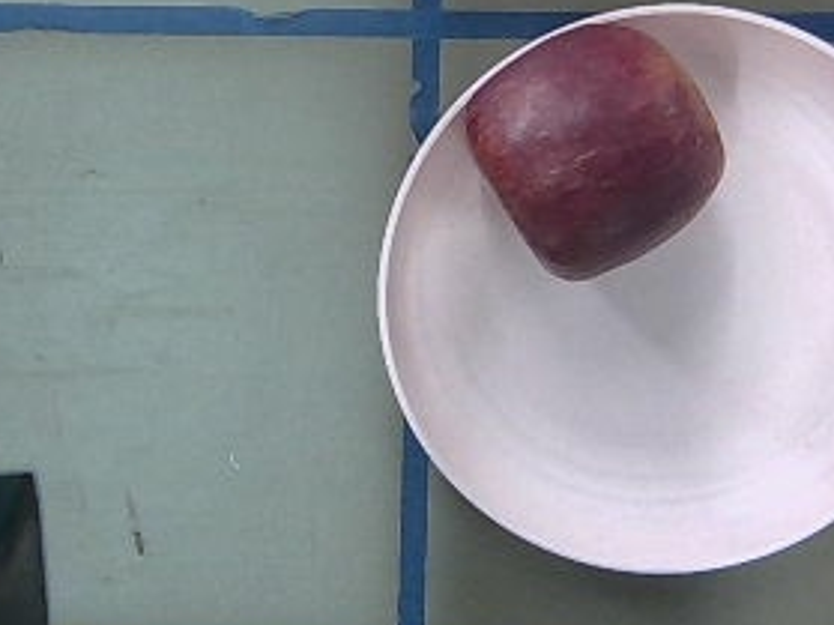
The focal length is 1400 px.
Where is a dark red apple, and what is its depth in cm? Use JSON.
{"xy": [590, 136], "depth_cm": 41.1}
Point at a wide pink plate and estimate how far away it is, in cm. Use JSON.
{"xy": [683, 411], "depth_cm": 50.0}
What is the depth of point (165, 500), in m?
0.515
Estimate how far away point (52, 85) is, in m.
0.490
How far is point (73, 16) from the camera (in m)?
0.486
